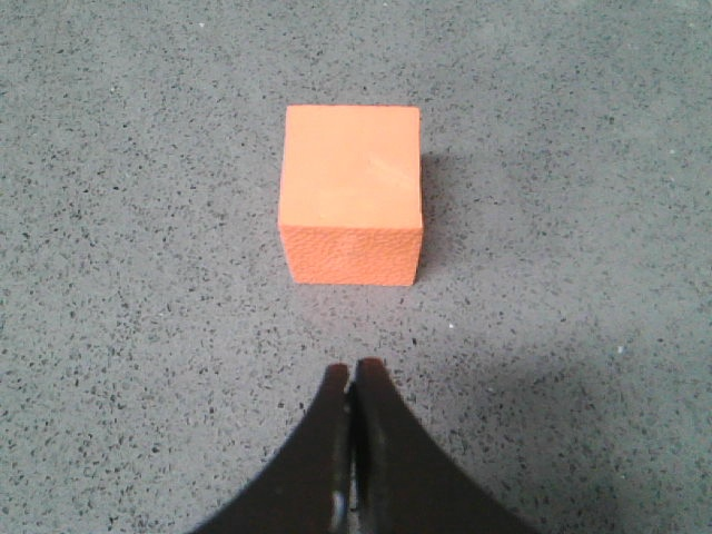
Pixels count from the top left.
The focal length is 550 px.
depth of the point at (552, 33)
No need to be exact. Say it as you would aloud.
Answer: thirty-five centimetres
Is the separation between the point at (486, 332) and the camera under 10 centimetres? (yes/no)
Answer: no
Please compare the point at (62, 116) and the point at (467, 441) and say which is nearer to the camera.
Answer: the point at (467, 441)
